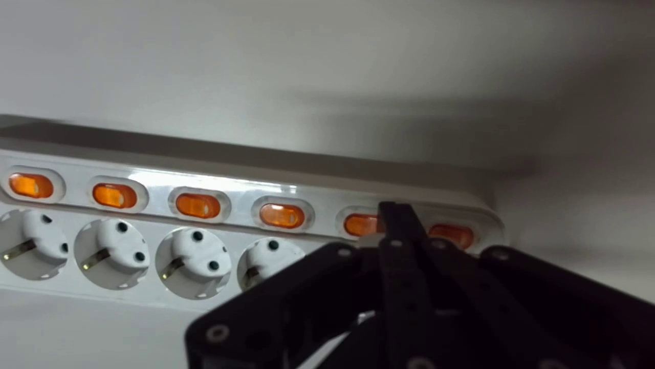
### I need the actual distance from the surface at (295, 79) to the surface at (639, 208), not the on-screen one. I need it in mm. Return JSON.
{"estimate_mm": 213}

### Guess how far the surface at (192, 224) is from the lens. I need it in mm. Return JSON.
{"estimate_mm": 188}

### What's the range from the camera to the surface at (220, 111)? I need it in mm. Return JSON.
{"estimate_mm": 214}

